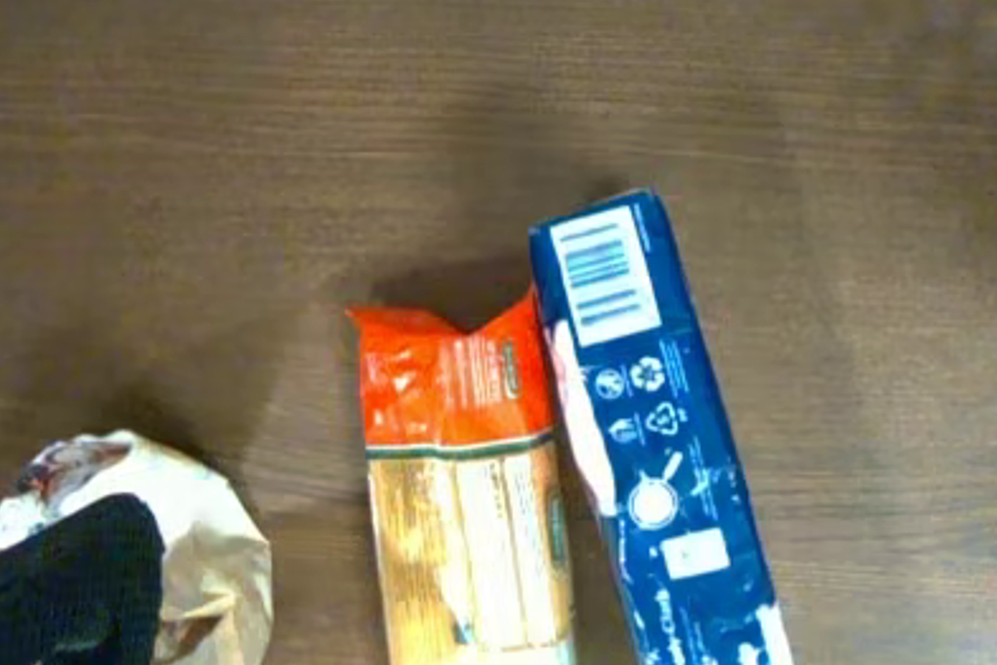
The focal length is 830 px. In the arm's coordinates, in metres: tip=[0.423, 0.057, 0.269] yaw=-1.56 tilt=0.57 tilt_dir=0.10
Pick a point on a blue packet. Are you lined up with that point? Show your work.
Blue packet: pixel (640, 394)
Going straight down, the gripper lands at: (638, 403)
Offset right in the image ≈ 0.001 m
Offset up in the image ≈ 0.003 m
Image right, in the arm's axes = (cos(yaw), sin(yaw)) = (cos(-1.56), sin(-1.56)) = (0.011, -1.000)
Image up, in the arm's axes = (-sin(yaw), cos(yaw)) = (1.000, 0.011)
Move = offset right · image right + offset up · image up = 0.001 · (0.011, -1.000) + 0.003 · (1.000, 0.011) = (0.003, -0.001) m
Target = tip + move = (0.423, 0.057) + (0.003, -0.001) = (0.426, 0.056) m
Distance to move = √(0.003² + (-0.001)²) = 0.003 m
Lined up (within 0.02 m)? 0.003 < 0.02, so yes
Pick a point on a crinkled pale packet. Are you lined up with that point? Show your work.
Crinkled pale packet: pixel (87, 470)
Going straight down, the gripper lands at: (638, 403)
Offset right in the image ≈ -0.222 m
Offset up in the image ≈ -0.034 m
Image right, in the arm's axes = (cos(yaw), sin(yaw)) = (cos(-1.56), sin(-1.56)) = (0.011, -1.000)
Image up, in the arm's axes = (-sin(yaw), cos(yaw)) = (1.000, 0.011)
Move = offset right · image right + offset up · image up = -0.222 · (0.011, -1.000) + (-0.034) · (1.000, 0.011) = (-0.036, 0.222) m
Target = tip + move = (0.423, 0.057) + (-0.036, 0.222) = (0.387, 0.279) m
Distance to move = √((-0.036)² + 0.222²) = 0.225 m
Lined up (within 0.02 m)? 0.225 ≥ 0.02, so no
